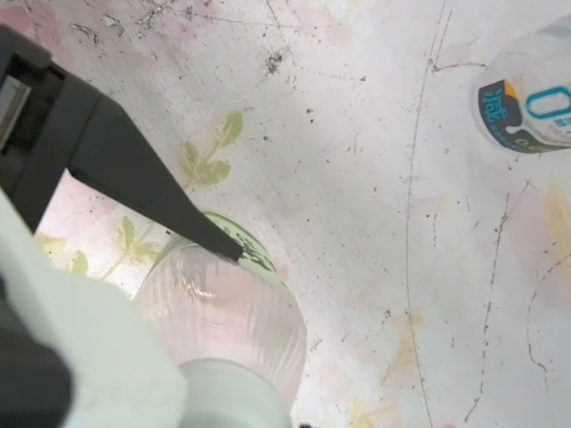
Depth estimate for the spot at pixel x=221, y=161, please. I need it in cm. A rough figure will do. Return JSON.
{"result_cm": 29}
Tell me how far into the scene the spot at pixel x=69, y=154 sits, measured from the camera. I need it in cm. A rough figure will do. Return JSON.
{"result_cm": 10}
Camera-to-spot at pixel x=142, y=42 range in cm? A rough figure will do. Return JSON.
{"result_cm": 27}
Which is nearer in depth, the spot at pixel x=523, y=179 or the spot at pixel x=277, y=79? Return JSON.
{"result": "spot at pixel x=277, y=79"}
please estimate depth for the spot at pixel x=370, y=271
I need it in cm. A rough figure will do. Return JSON.
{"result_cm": 31}
Along the viewing direction, how far away is the spot at pixel x=234, y=109 in cm? A rough figure will do. Return JSON.
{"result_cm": 29}
What's the distance between the spot at pixel x=221, y=161 and the spot at pixel x=69, y=154 in cm? A rough figure will do. Return JSON.
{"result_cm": 18}
